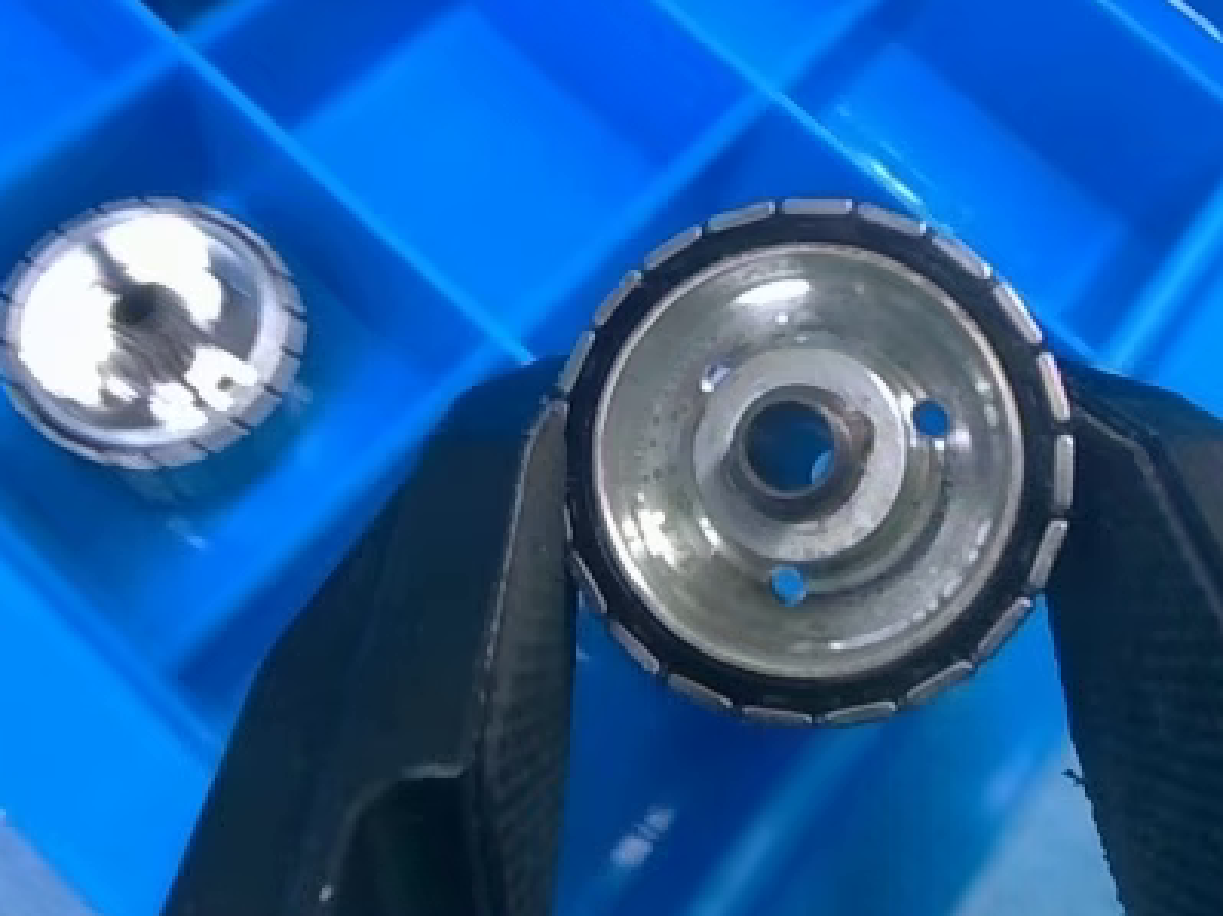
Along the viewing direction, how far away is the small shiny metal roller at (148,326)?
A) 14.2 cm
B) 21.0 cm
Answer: A)
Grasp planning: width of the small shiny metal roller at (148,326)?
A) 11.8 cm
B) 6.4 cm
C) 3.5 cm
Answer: C)
